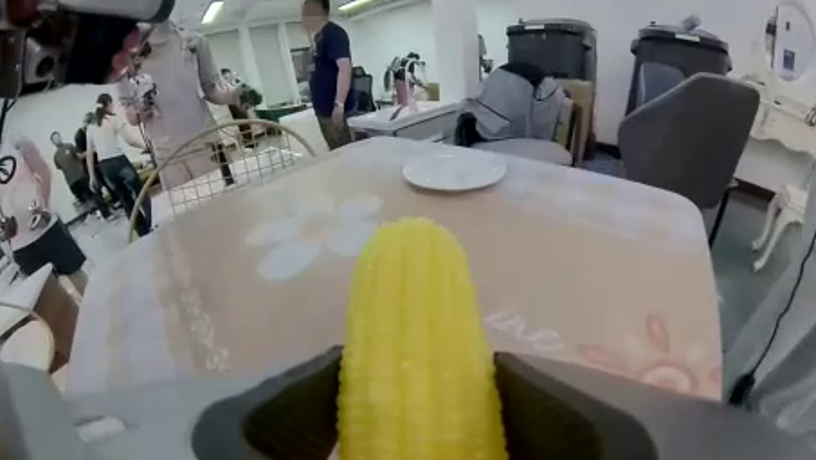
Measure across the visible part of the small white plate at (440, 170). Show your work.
Physical size ~ 14.9 cm
Edges: (404, 172), (505, 172)
Size in the image = 505 - 404 = 101 px
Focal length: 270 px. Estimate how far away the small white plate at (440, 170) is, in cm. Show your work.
Distance = focal length * physical size / size in the image = 270 * 14.9 / 101 = 39.8 cm
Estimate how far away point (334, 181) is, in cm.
42.8
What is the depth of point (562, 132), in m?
1.141
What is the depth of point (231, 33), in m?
4.336
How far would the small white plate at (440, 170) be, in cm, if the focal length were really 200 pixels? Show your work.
Distance = focal length * physical size / size in the image = 200 * 14.9 / 101 = 29.5 cm
